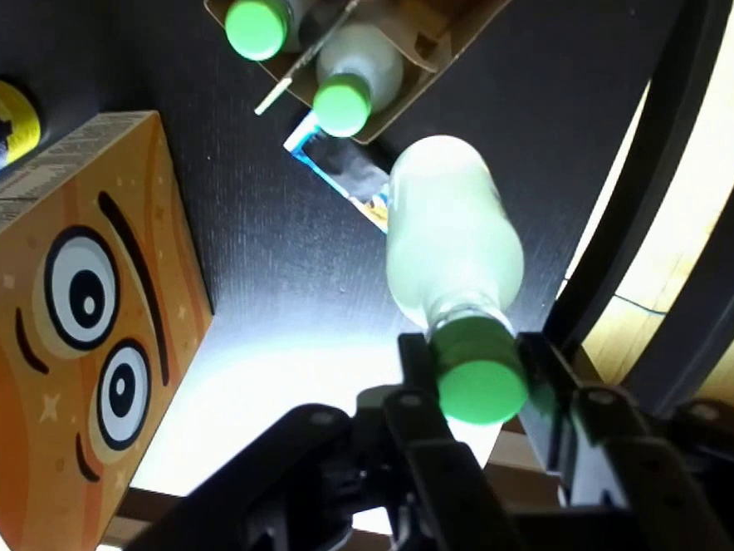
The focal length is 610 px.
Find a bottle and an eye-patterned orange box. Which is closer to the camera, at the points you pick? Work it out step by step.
Bottle: pixel (454, 248), depth ≈ 18.6 cm
Eye-patterned orange box: pixel (18, 333), depth ≈ 29.8 cm
Compare the depths: 18.6 < 29.8
Answer: bottle
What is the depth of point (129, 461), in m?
0.41
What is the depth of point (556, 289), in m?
0.51
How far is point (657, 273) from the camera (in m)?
1.33
